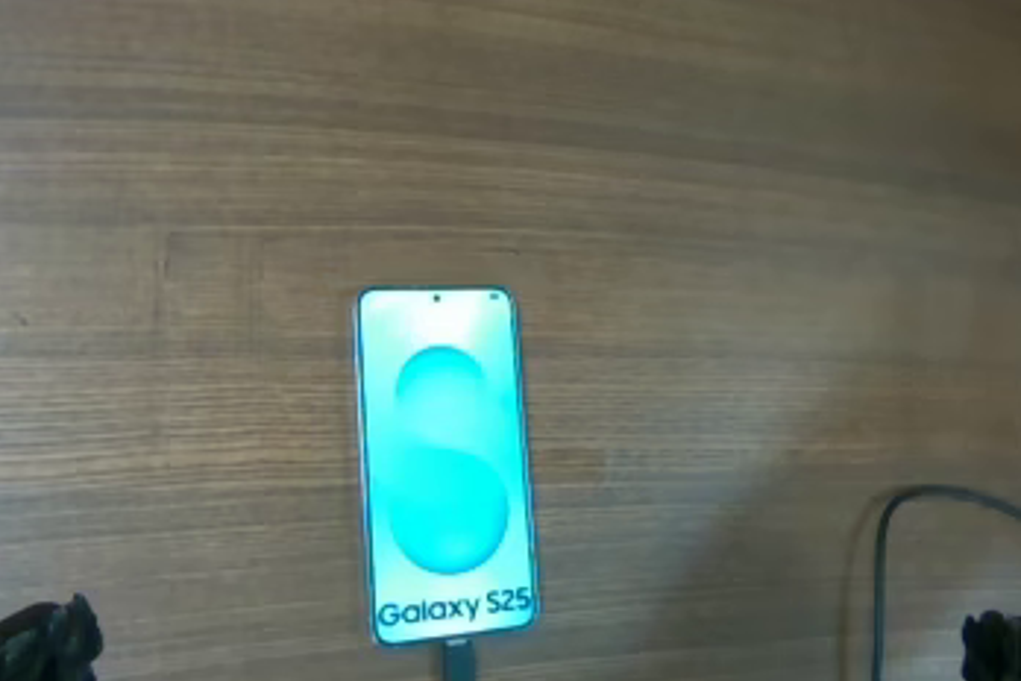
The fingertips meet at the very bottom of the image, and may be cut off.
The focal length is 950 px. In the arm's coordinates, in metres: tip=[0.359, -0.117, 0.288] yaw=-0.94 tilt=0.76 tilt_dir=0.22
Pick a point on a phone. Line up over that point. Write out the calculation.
Phone: at (450, 570)
Spot straight below the gripper: (267, 568)
Error right in the picture: about 0.072 m
Error up in the picture: about -0.002 m
Picture right, in the arm's axes = (cos(yaw), sin(yaw)) = (cos(-0.94), sin(-0.94)) = (0.590, -0.808)
Picture up, in the arm's axes = (-sin(yaw), cos(yaw)) = (0.808, 0.590)
Move = error right * picture right + error up * picture up = 0.072 * (0.590, -0.808) + (-0.002) * (0.808, 0.590) = (0.041, -0.059) m
New position = tip + move = (0.359, -0.117) + (0.041, -0.059) = (0.400, -0.176) m
Distance to move = sqrt(0.041^2 + (-0.059)^2) = 0.072 m
Already lined up (within 0.02 m)? 0.072 >= 0.02, so no
